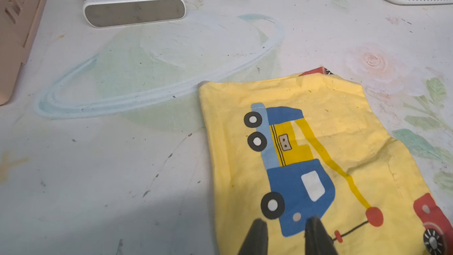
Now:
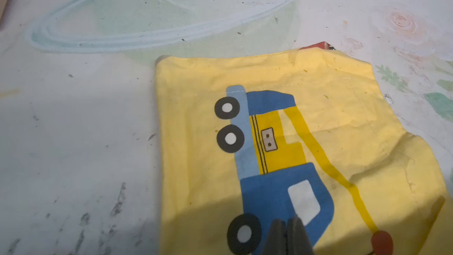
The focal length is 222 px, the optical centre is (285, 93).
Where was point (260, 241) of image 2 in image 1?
moved
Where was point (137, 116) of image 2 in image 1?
[133, 175]
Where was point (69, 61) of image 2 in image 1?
[72, 126]
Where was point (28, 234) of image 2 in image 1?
out of view
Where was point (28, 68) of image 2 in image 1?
[36, 136]
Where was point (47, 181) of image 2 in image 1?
[54, 243]
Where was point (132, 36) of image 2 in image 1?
[128, 97]
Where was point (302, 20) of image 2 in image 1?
[281, 68]
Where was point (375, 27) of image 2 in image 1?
[349, 68]
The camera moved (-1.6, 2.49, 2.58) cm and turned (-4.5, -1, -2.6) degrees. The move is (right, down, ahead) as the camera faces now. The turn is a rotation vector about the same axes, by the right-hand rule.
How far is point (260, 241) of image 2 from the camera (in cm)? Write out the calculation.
In image 1: it moved, so can't triangulate
Depth: about 11.7 cm
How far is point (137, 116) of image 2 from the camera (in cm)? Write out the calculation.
In image 1: (133, 175)
Lens distortion: small, but non-square pixels can throw off triangulation
Depth: about 14.8 cm
